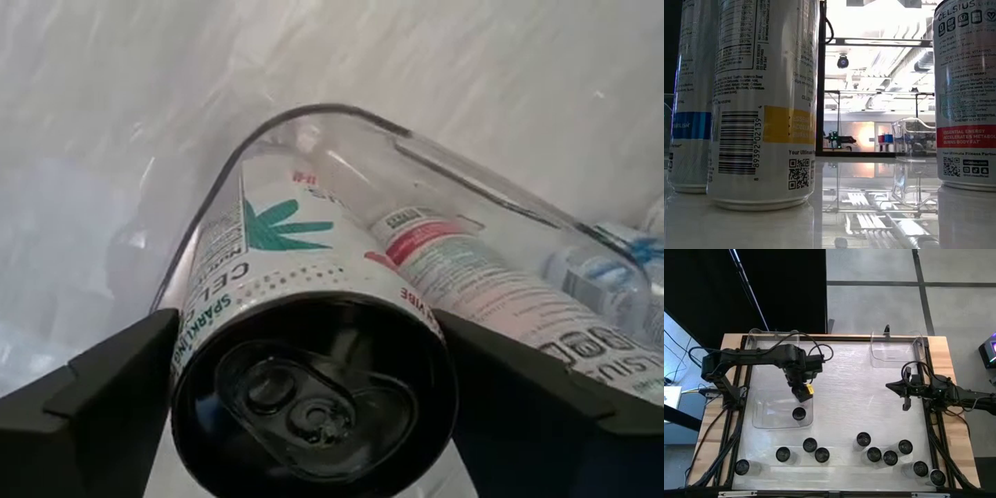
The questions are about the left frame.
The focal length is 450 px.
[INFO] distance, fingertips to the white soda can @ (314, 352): 0.027 m.
